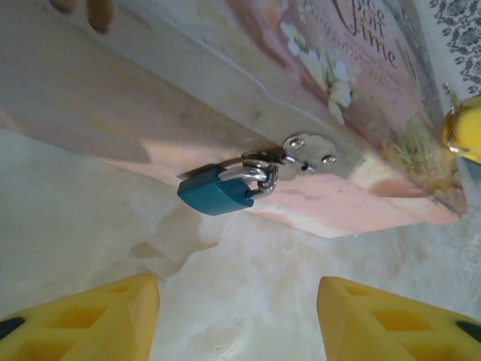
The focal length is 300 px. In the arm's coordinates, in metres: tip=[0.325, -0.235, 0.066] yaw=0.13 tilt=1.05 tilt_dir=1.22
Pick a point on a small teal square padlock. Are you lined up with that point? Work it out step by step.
Small teal square padlock: pixel (218, 194)
Going straight down, the gripper lands at: (164, 296)
Error right in the image: about 0.000 m
Error up in the image: about 0.037 m
Image right, in the arm's axes = (cos(yaw), sin(yaw)) = (cos(0.13), sin(0.13)) = (0.992, 0.130)
Image up, in the arm's axes = (-sin(yaw), cos(yaw)) = (-0.130, 0.992)
Move = error right * image right + error up * image up = 0.000 * (0.992, 0.130) + 0.037 * (-0.130, 0.992) = (-0.005, 0.037) m
Goal = tip + move = (0.325, -0.235) + (-0.005, 0.037) = (0.320, -0.198) m
Distance to move = sqrt((-0.005)^2 + 0.037^2) = 0.037 m
Lined up (within 0.02 m)? 0.037 >= 0.02, so no
